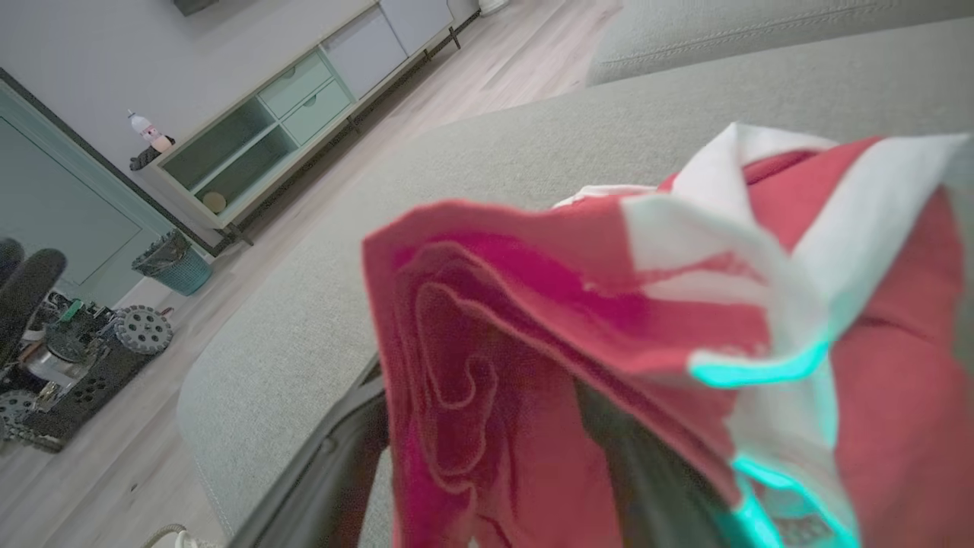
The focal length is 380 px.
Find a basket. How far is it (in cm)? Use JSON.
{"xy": [170, 263], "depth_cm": 165.6}
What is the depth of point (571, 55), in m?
1.516
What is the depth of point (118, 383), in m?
1.438
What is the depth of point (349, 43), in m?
2.003
